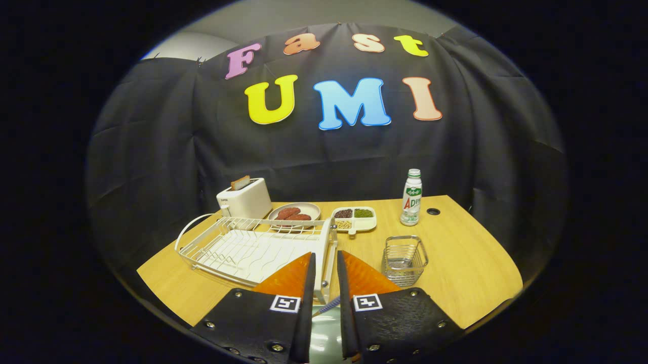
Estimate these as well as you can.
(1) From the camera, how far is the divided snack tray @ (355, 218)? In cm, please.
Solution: roughly 54.5 centimeters
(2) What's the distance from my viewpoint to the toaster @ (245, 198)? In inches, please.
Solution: roughly 21.0 inches
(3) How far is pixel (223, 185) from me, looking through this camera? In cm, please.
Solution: roughly 87.3 centimeters
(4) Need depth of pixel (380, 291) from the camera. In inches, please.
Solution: roughly 3.0 inches
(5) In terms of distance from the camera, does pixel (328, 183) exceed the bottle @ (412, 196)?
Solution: yes
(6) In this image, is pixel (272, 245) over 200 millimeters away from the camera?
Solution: yes
